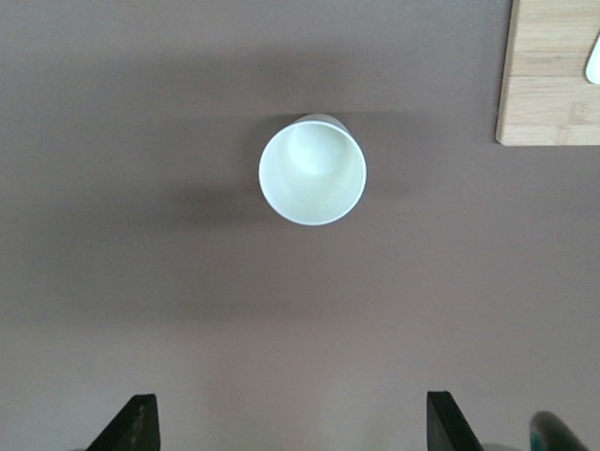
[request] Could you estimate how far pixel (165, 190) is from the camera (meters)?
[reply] 0.424 m
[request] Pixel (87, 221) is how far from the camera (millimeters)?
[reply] 444 mm
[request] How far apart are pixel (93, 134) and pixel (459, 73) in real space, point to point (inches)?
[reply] 12.4 in
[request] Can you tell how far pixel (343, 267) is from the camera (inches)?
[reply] 17.3 in
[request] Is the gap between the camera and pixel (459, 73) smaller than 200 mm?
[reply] no
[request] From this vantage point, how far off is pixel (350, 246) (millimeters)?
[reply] 431 mm
